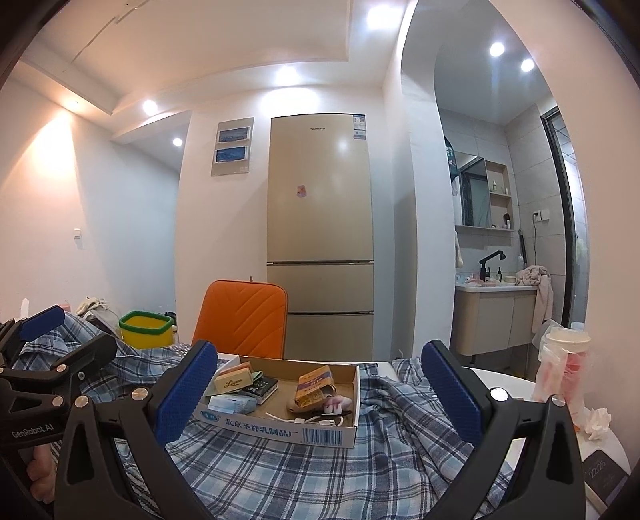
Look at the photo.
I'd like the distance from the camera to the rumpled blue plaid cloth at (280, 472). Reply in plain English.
The estimated depth of the rumpled blue plaid cloth at (280, 472) from the camera is 0.204 m.
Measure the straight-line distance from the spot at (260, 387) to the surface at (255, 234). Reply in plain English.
From the spot at (260, 387) to the surface at (255, 234) it is 1.426 m.
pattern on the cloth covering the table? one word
Plaid
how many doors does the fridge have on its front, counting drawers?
The fridge front has three sections.
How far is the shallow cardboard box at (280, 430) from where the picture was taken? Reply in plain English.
From the look of it, the shallow cardboard box at (280, 430) is 0.258 m from the camera.
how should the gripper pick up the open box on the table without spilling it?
Grip it by opposite side walls and keep it level, since it has no lid and holds loose items.
